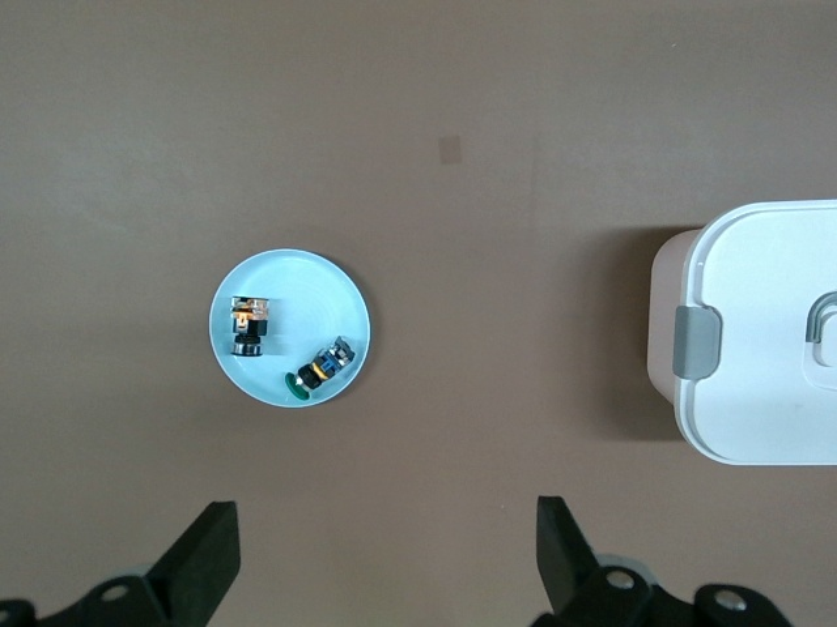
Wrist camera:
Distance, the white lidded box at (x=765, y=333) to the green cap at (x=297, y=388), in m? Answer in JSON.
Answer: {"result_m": 0.472}
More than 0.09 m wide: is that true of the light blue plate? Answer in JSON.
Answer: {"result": true}
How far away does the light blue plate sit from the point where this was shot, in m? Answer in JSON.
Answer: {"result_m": 0.593}
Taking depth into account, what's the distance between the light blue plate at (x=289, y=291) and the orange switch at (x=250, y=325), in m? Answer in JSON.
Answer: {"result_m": 0.061}
